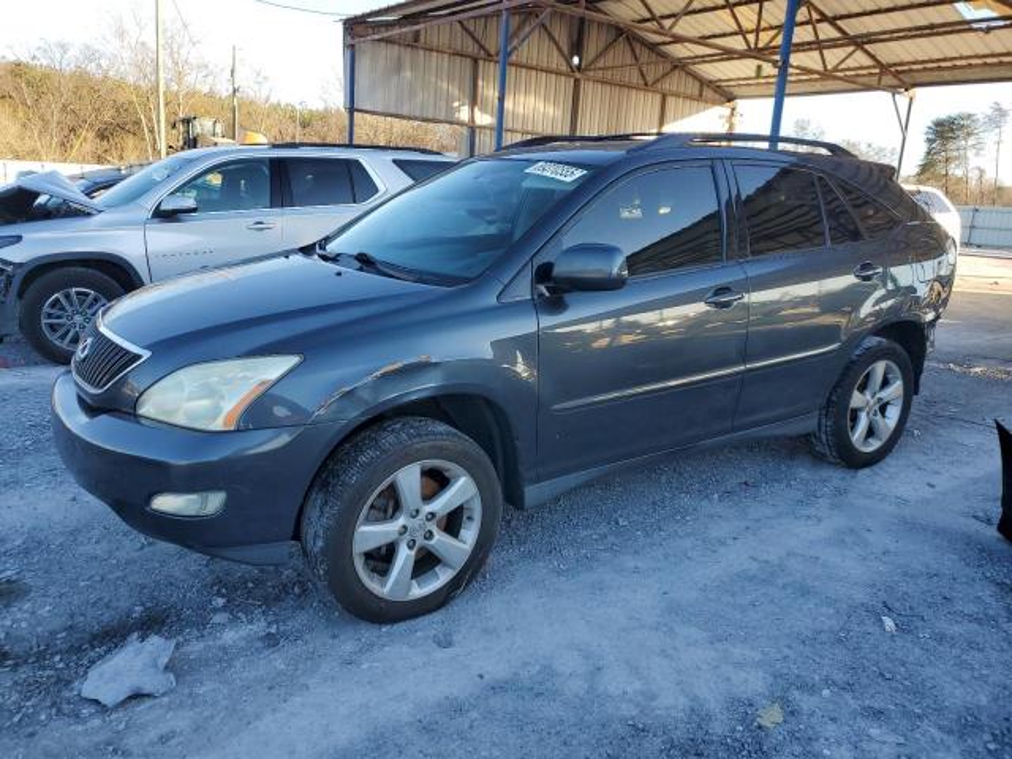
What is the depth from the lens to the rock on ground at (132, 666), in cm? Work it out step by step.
Edges: (81, 682), (171, 659)
Real size across the line of sight ≈ 29.5 cm
Size in the image = √((171 − 81)² + (682 − 659)²) = 93 px
Focal length ≈ 780 px
Depth = focal length × real size / size in the image = 780 × 29.5 / 93 = 247.4 cm
